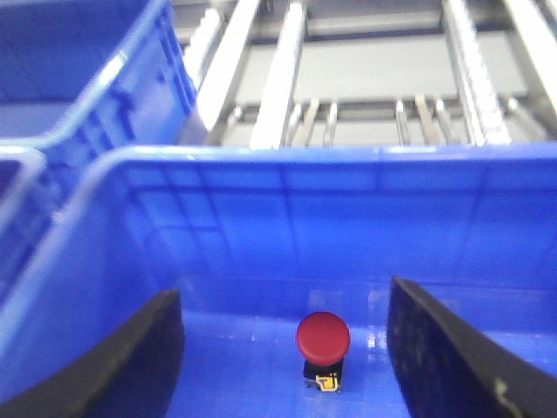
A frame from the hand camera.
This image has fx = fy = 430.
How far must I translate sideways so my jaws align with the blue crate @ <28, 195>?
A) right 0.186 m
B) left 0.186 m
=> B
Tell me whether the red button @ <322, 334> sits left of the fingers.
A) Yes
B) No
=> B
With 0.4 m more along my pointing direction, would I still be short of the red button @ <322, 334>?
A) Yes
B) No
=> B
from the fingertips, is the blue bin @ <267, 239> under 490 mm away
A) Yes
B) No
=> A
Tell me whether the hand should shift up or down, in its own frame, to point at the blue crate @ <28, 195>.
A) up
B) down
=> B
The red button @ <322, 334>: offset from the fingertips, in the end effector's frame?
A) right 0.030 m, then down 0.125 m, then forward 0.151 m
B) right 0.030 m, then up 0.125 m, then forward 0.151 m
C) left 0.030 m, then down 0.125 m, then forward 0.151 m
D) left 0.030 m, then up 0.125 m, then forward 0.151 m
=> A
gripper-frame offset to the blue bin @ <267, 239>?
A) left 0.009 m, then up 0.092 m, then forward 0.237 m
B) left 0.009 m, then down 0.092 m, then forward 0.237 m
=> B
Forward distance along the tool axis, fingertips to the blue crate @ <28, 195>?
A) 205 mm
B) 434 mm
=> A
